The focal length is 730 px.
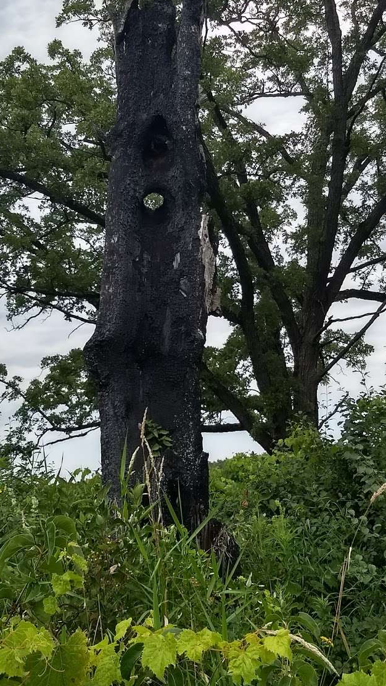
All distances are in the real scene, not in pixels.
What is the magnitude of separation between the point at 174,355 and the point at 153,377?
0.29 meters

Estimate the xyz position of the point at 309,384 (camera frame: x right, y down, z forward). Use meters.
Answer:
(2.39, 0.86, 15.16)

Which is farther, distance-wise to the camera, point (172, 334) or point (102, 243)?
point (102, 243)

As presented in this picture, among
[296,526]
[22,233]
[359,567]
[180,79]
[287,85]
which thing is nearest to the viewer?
[359,567]

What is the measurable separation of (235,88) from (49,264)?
5.25m

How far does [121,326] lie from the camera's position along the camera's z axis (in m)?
7.00

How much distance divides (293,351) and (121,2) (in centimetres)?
775

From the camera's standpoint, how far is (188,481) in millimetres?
6646

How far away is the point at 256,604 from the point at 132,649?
81.3 inches

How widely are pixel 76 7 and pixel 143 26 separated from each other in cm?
723

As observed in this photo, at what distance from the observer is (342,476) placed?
7.49 metres

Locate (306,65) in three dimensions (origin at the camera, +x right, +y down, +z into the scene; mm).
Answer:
(2454, -5991, 15723)

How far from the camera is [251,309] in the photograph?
50.0 ft

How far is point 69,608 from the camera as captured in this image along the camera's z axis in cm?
259

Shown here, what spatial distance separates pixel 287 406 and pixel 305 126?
6432mm

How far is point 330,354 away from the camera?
719 inches

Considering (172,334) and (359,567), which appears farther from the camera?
(172,334)

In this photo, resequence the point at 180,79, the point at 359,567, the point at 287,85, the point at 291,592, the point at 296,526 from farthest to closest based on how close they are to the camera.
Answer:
the point at 287,85 > the point at 180,79 > the point at 296,526 > the point at 359,567 > the point at 291,592

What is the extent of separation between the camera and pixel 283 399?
580 inches

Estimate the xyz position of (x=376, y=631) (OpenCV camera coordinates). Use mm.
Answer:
(1162, 1830, 4751)

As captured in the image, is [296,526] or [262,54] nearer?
[296,526]

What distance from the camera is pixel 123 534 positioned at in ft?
10.4

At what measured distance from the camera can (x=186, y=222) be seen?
24.3 ft
